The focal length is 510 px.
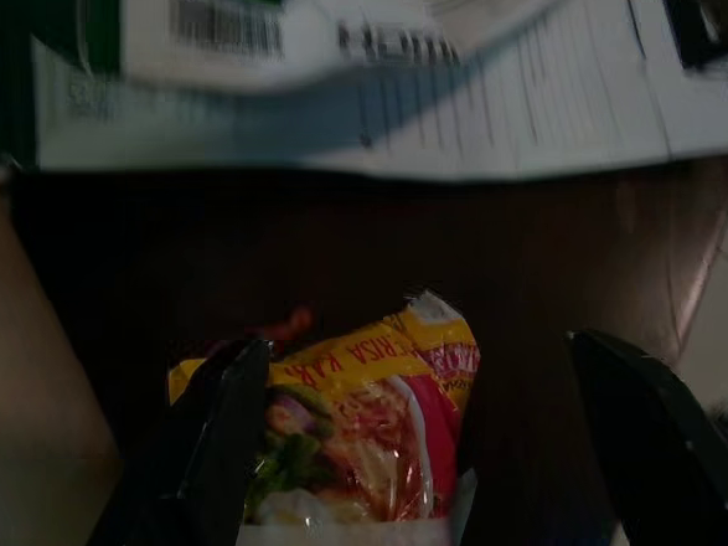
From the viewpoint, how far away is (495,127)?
15.3cm

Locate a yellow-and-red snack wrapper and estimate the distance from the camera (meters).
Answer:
(364,411), 0.106 meters

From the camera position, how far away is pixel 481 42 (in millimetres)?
152

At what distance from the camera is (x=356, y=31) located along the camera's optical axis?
0.135 metres

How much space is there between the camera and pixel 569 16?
0.164 metres

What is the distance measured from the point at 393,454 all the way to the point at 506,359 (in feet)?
0.184

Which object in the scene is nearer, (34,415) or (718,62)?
(34,415)

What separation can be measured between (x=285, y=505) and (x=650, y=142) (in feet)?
0.513

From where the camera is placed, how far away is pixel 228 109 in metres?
0.130

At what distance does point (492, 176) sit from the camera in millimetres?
155

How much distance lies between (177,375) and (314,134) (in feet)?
0.234

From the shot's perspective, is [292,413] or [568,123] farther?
[568,123]

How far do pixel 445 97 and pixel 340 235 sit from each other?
52 millimetres

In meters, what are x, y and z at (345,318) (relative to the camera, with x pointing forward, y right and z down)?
(0.140, -0.005, 0.012)

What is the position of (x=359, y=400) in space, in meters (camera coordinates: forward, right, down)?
(0.107, -0.001, 0.027)

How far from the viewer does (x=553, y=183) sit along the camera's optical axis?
0.526 feet

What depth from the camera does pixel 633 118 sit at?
0.165 meters

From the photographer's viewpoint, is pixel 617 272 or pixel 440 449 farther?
pixel 617 272
